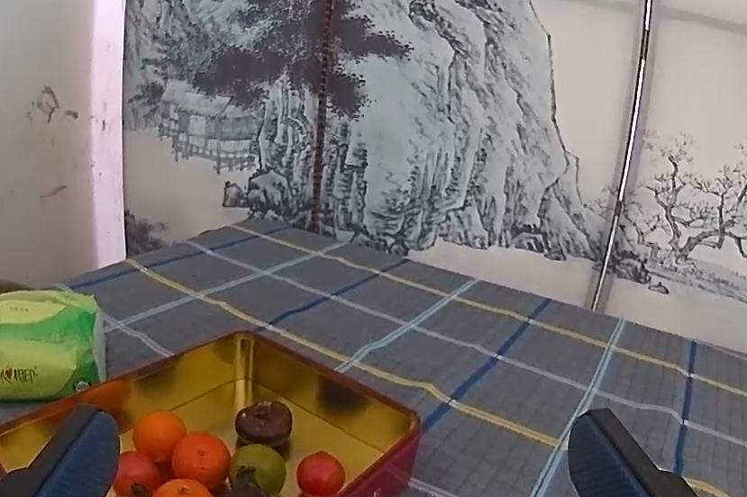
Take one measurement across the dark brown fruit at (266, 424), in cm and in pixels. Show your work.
Physical size ≈ 4.1 cm
Endpoints: (235, 424), (292, 424)
Size in the image = 292 − 235 = 57 px
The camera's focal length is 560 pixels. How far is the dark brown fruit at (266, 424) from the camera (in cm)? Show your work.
Distance from the camera = focal length × physical size / size in the image = 560 × 4.1 / 57 = 40.3 cm
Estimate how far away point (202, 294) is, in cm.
61.9
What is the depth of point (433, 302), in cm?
66.5
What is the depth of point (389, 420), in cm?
37.6
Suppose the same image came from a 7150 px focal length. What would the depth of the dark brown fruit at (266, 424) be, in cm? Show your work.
Distance from the camera = focal length × physical size / size in the image = 7150 × 4.1 / 57 = 514.3 cm
